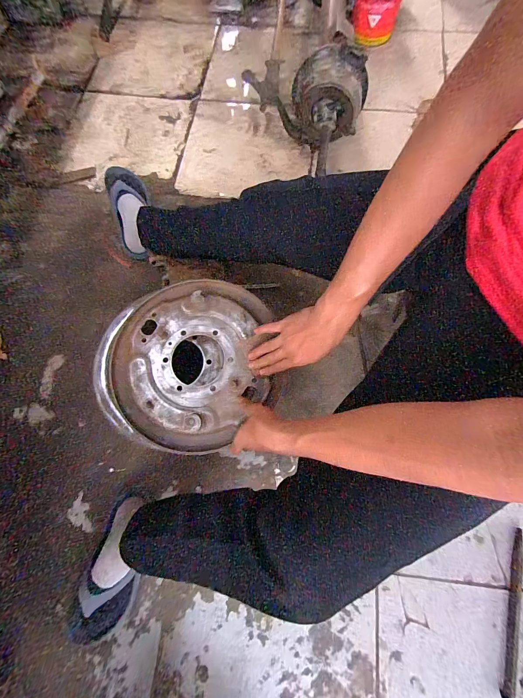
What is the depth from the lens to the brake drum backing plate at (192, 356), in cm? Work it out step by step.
Edges: (92, 378), (267, 378)
Actual span across the view ~ 31.3 cm
Apparent span = 267 - 92 = 175 px
Focal length ~ 300 px
Depth = focal length * actual span / apparent span = 300 * 31.3 / 175 = 53.7 cm
